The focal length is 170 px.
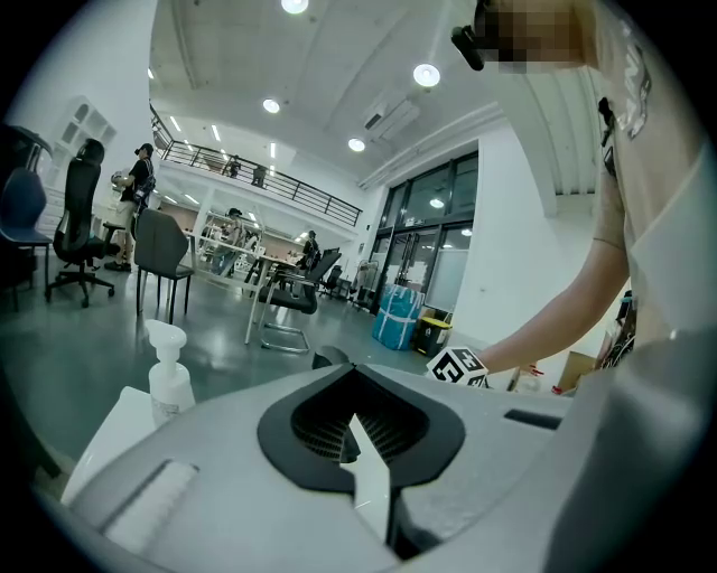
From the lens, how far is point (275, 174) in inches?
225.92

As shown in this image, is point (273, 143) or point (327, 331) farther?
point (273, 143)

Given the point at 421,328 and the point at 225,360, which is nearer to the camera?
the point at 225,360

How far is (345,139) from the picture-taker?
15.983 ft

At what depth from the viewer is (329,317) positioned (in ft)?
10.543

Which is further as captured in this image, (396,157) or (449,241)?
(396,157)

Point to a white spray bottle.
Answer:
[169, 370]

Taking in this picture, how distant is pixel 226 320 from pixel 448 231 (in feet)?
14.205

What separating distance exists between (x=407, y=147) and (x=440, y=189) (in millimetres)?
2096

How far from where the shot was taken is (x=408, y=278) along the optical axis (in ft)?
13.807

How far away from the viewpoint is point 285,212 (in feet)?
17.296

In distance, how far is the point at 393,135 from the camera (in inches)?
168.03

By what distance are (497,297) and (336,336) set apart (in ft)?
7.858

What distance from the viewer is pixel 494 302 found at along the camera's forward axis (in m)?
2.047

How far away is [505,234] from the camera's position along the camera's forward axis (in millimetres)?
2044

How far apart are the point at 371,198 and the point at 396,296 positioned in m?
5.177

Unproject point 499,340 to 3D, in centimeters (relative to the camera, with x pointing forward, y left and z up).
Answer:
(184.4, -197.8, -80.9)

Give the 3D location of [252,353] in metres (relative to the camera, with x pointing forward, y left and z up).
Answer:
(1.192, 0.827, -0.577)
